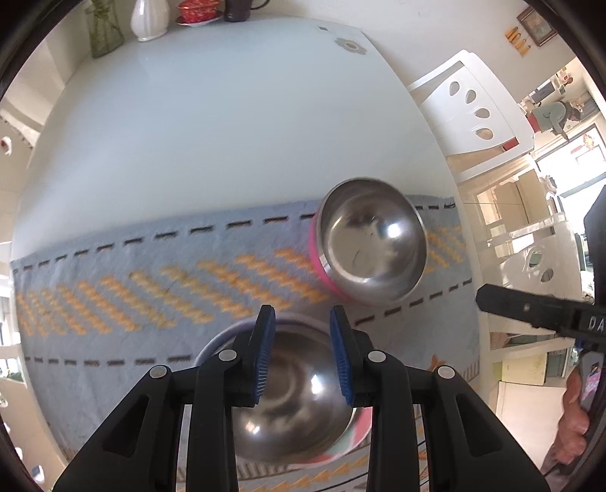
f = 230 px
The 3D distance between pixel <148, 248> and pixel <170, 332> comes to 3 inches.
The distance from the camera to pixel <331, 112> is 12 inches.
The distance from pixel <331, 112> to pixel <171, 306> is 13 inches.
